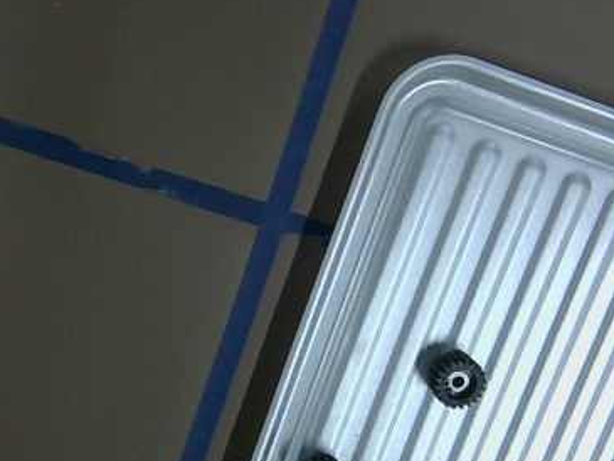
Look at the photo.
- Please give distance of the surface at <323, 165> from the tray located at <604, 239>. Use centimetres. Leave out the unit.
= 12.1
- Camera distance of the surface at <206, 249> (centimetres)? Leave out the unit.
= 30.9
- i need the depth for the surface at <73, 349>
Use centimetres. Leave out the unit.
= 31.0
